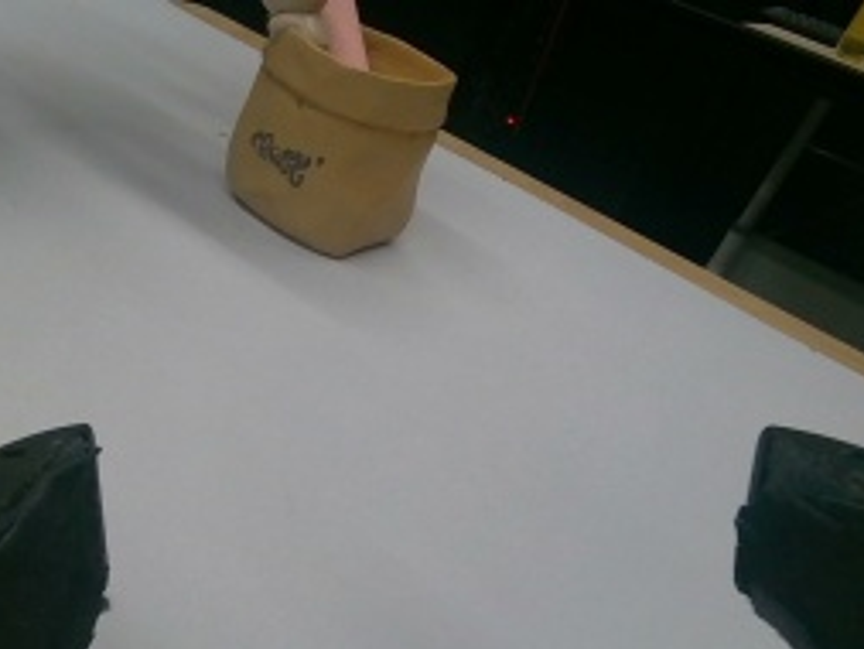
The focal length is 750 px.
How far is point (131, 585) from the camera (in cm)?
16.7
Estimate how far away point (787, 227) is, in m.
1.518
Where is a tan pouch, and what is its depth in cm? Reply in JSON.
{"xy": [336, 131], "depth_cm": 28.5}
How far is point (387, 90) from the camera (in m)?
0.276
